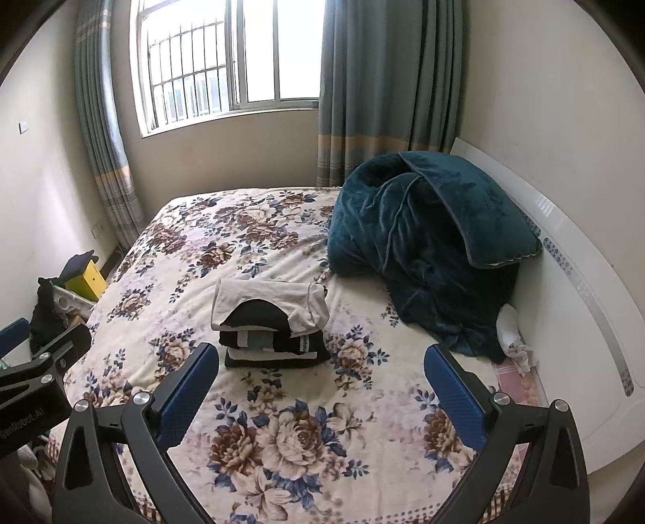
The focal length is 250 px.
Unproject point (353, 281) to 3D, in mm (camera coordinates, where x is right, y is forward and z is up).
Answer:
(113, 908, -35)

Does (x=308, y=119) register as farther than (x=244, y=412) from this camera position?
Yes

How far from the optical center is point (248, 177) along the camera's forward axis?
1.548 metres

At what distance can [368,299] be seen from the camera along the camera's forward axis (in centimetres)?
85.0

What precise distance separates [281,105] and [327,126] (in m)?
0.371

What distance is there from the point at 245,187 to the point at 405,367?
149.3 centimetres

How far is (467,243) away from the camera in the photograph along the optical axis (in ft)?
2.264

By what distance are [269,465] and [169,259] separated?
35.62 inches

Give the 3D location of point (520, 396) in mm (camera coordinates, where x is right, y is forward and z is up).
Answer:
(659, 553, -417)

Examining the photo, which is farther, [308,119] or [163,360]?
[308,119]

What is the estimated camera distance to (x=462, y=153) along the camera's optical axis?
1.109 meters

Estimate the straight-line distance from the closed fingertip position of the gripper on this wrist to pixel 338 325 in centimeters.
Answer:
66.4

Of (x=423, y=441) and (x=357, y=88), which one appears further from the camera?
(x=357, y=88)

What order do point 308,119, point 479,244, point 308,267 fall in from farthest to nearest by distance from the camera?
point 308,119 > point 308,267 > point 479,244

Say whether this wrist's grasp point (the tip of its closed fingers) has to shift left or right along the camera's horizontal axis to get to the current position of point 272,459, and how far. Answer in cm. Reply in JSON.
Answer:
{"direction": "left", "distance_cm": 12.2}

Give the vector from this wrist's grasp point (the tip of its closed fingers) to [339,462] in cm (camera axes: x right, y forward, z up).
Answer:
(3.9, 34.1, -42.1)

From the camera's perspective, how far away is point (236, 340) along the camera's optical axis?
0.598 metres

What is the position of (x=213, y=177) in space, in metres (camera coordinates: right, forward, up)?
(-0.764, 1.525, 0.658)

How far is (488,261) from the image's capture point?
63.9cm

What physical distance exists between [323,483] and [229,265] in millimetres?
820

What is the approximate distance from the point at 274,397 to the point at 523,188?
112.2cm

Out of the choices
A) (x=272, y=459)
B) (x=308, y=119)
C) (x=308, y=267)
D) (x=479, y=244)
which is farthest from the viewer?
(x=308, y=119)

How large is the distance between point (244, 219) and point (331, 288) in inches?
23.20

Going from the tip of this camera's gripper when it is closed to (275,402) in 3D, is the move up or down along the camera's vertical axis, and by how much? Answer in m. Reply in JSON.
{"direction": "down", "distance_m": 0.308}

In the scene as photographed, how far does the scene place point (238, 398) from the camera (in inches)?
22.88

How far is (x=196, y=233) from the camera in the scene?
3.558ft

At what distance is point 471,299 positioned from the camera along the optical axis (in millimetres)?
728
